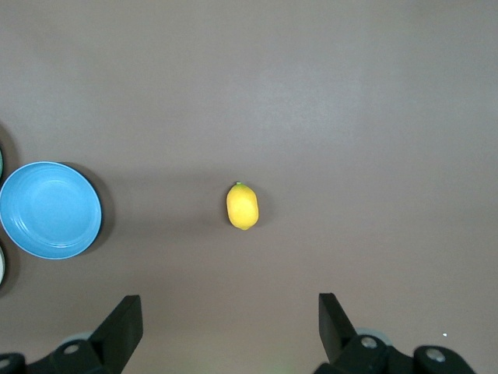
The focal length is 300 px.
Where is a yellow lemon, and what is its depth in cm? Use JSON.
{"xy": [243, 207], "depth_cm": 55.2}
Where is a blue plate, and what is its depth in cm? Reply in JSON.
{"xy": [50, 209], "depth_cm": 59.8}
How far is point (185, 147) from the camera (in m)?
0.592
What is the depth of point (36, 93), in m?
0.570
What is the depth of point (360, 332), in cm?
66.3
